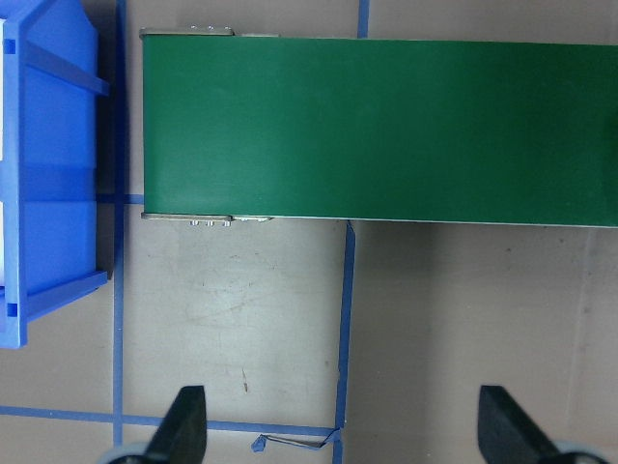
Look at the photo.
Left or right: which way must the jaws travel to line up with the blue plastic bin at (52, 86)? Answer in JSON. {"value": "left"}
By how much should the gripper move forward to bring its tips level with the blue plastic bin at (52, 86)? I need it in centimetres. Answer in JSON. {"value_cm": 22.4}
